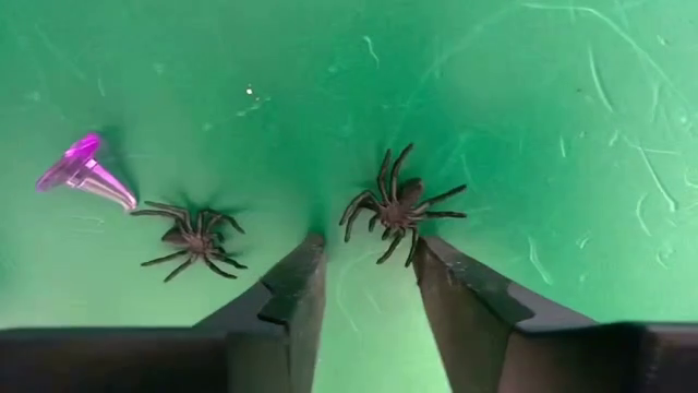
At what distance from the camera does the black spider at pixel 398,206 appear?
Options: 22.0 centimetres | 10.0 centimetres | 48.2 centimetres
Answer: 10.0 centimetres
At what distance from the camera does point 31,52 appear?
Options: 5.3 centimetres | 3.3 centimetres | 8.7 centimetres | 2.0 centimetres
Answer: 8.7 centimetres
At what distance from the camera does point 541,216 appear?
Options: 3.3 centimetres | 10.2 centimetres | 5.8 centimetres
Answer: 10.2 centimetres
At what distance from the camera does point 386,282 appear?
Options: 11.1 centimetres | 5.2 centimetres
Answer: 11.1 centimetres
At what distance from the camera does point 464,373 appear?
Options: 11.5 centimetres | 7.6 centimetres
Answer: 7.6 centimetres
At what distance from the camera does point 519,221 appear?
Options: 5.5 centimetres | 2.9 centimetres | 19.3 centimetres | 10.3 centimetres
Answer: 10.3 centimetres
